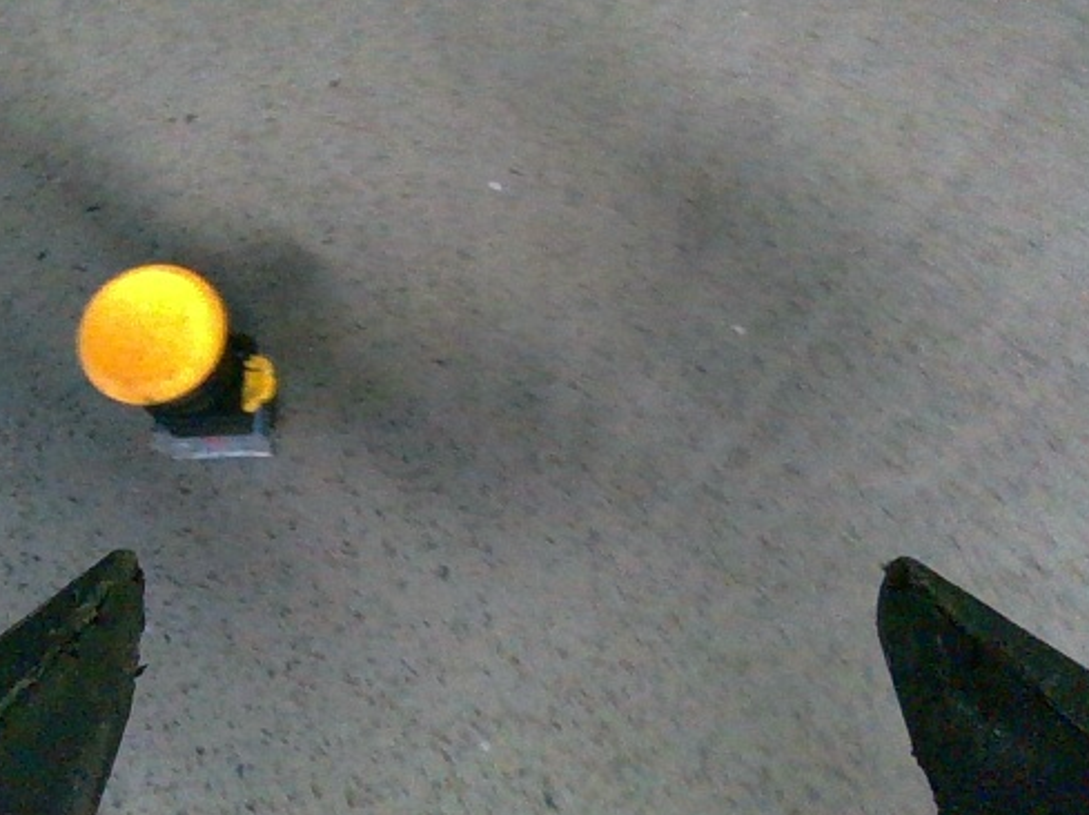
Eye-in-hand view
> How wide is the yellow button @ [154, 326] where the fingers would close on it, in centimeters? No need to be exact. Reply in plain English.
A gripper closing on the yellow button @ [154, 326] needs an opening of about 4 centimeters.
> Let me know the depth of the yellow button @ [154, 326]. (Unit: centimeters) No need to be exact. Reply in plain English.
Seen from the camera, the yellow button @ [154, 326] lies at a depth of 23 centimeters.
